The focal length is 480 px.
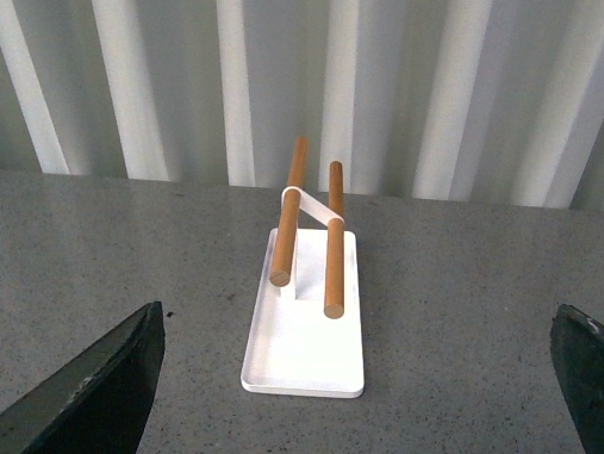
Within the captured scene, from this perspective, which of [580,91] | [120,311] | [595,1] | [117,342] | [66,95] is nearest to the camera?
[117,342]

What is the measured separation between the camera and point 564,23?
58.3 cm

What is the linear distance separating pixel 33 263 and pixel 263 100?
351 millimetres

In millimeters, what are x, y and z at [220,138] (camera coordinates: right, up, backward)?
(-122, 133, -719)

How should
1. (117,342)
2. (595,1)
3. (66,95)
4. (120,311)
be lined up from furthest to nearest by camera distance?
1. (66,95)
2. (595,1)
3. (120,311)
4. (117,342)

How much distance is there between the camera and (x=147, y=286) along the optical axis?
529mm

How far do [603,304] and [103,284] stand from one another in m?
0.56

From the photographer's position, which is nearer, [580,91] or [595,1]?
[595,1]

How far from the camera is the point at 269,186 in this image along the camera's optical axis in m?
0.73

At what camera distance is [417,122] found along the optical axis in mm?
671

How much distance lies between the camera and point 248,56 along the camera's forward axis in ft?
1.97

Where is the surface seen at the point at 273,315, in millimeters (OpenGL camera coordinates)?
(-29, -90, -489)

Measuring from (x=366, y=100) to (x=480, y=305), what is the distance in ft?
0.97

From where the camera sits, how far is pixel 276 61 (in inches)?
24.77

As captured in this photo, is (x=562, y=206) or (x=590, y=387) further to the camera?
(x=562, y=206)

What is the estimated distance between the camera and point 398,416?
1.304ft

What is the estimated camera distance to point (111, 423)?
0.08 m

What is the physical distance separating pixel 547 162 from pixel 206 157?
0.51 metres

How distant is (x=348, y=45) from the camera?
0.59 m

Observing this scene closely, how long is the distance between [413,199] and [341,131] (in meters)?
0.16

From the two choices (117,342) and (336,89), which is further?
(336,89)

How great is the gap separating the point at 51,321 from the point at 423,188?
0.52 meters

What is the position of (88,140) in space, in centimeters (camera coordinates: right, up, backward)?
(-33.1, 13.5, -74.0)
